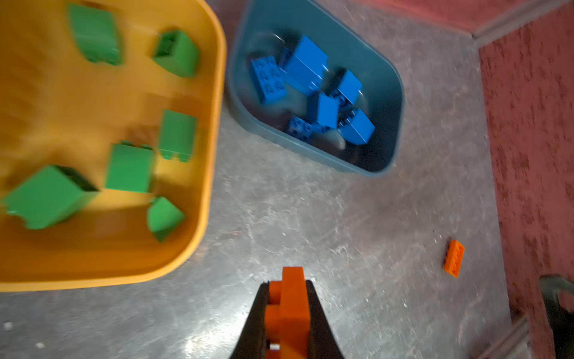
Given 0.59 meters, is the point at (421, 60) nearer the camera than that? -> Yes.
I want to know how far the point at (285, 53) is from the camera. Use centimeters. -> 27.2 centimeters.
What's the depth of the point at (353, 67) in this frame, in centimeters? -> 30.8 centimeters.
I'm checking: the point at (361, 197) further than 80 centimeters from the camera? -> No.
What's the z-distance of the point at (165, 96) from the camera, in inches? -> 9.0 inches.
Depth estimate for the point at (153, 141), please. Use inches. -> 8.7 inches.
